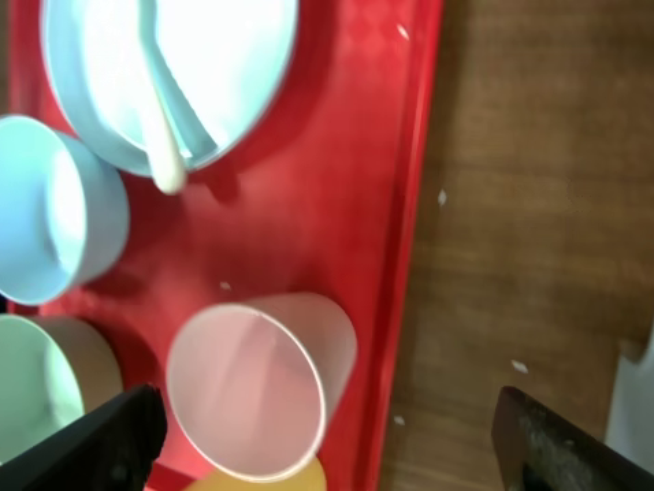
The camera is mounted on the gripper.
end effector line-up move for the glossy round plate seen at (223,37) ... left by 6 centimetres; up by 7 centimetres
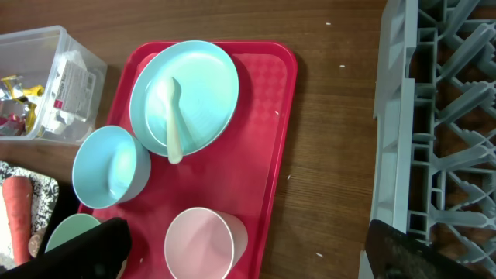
end effector line-up move for the glossy round plate seen at (194,61) ... left by 9 centimetres; up by 2 centimetres
